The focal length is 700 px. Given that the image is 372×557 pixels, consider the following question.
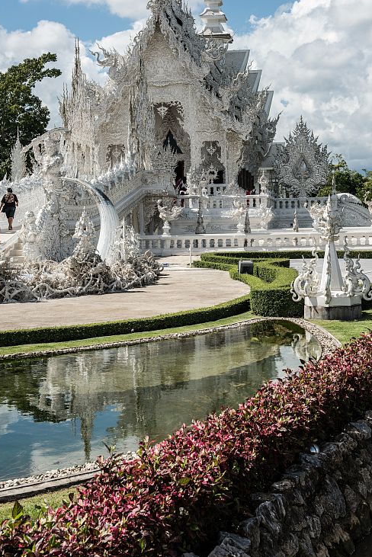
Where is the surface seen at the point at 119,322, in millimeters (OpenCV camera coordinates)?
(-894, 591, 9372)

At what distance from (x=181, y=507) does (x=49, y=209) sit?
1296 centimetres

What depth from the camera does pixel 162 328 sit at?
9.76 metres

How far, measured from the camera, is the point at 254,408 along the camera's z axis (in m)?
4.52

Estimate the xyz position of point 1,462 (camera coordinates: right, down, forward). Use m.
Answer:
(-1.28, 1.27, 4.89)

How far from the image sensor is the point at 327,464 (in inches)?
184

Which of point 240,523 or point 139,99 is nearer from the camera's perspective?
point 240,523

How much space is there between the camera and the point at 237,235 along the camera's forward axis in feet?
78.5

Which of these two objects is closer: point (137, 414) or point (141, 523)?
point (141, 523)

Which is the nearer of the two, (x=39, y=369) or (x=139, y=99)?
(x=39, y=369)

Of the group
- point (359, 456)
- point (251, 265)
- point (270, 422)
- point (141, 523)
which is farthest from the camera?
point (251, 265)

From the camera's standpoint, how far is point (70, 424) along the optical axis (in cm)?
573

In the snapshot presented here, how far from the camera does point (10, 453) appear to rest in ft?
16.6

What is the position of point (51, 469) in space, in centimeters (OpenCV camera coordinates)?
(-90, 128, 471)

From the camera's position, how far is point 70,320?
10.4 m

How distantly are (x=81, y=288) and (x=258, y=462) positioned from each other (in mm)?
10027

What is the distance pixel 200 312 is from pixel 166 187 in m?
18.4

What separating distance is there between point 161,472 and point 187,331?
6142 mm

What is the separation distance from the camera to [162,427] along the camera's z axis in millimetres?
5589

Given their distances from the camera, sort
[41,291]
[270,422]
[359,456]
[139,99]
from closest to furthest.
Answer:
[270,422] < [359,456] < [41,291] < [139,99]

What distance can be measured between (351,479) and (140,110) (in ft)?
91.3

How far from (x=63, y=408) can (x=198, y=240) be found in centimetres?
1838

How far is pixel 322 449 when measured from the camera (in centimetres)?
479
